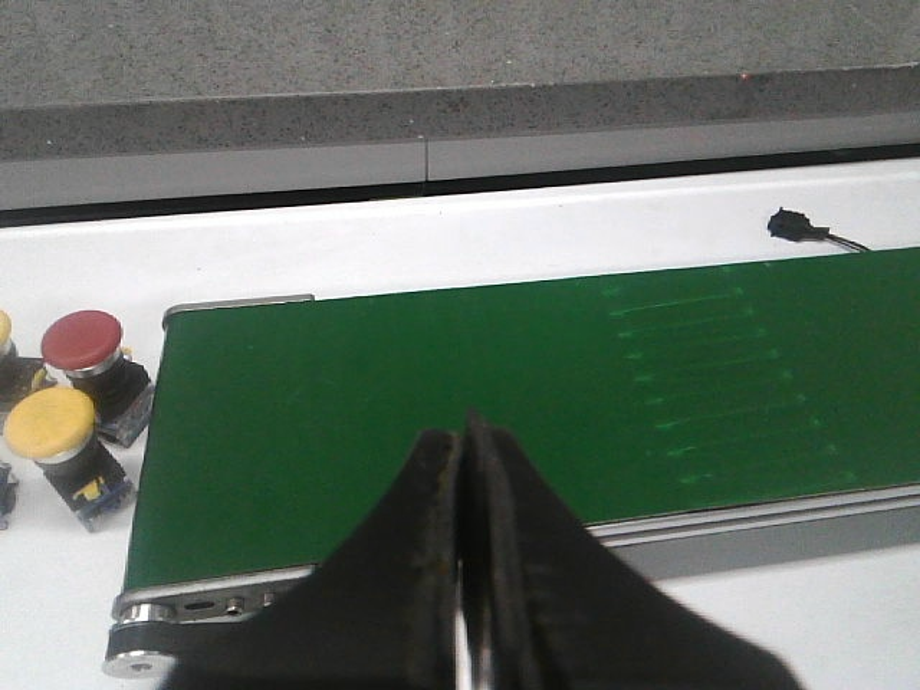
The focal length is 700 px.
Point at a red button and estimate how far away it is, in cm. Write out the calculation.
Pixel: (81, 338)
Endpoints: (42, 340), (120, 340)
Size in the image = 120 - 42 = 78 px
Real size ≈ 3.7 cm
Depth = focal length × real size / size in the image = 700 × 3.7 / 78 = 33.2 cm
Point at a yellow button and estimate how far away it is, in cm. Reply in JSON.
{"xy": [49, 424], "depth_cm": 32.4}
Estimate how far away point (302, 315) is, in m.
0.380
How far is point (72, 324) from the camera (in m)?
0.365
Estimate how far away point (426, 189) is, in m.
0.567
